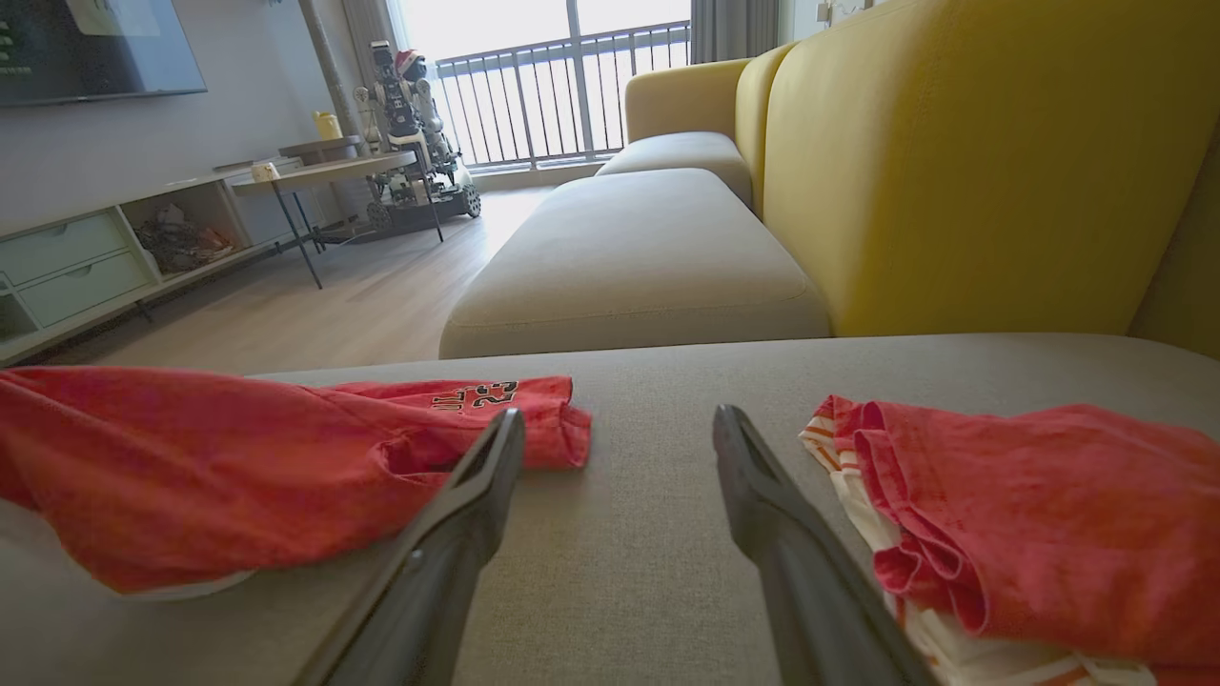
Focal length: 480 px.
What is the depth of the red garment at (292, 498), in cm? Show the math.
Real size ≈ 9.4 cm
Endpoints: (291, 564), (295, 385)
Apparent size = √((295 - 291)² + (564 - 385)²) = 179 px
Depth = focal length · real size / apparent size = 480 · 9.4 / 179 = 25.2 cm
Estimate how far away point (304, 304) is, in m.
1.815
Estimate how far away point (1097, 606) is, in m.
0.164
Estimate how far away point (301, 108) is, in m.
2.674
